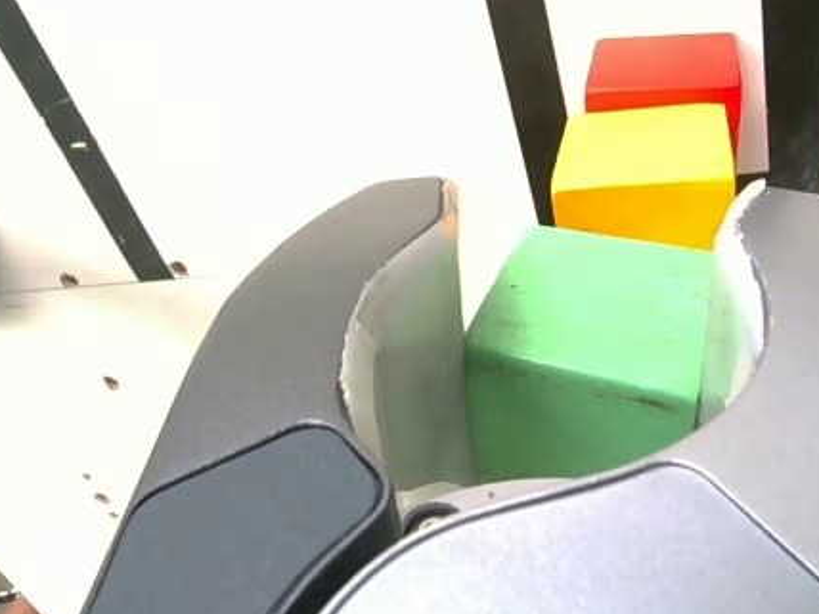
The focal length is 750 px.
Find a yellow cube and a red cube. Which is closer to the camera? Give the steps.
Yellow cube: pixel (645, 173), depth ≈ 16.8 cm
Red cube: pixel (676, 67), depth ≈ 20.3 cm
Depths: 16.8 < 20.3
Closer: yellow cube
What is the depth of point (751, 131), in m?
0.235
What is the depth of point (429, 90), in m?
0.253
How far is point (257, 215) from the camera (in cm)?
30.1
